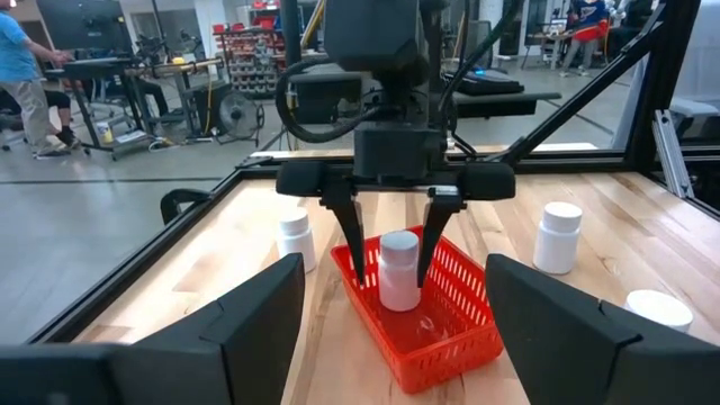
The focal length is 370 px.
### Would getting the bottle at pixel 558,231 to the cap at pixel 658,307 involve moving it closer to the camera or farther from the camera?
Closer

### gripper needs to line up with the cap at pixel 658,307. which way should it move sideways, left or right?
Right

### Getting the basket at pixel 446,320 to the bottle means moving it which way on screen, right or left?
Right

### Should the basket at pixel 446,320 go down or up in the frame in order to reach the bottle?
Up

### In this photo, would you say the bottle is down or up from the cap at pixel 658,307?
Up

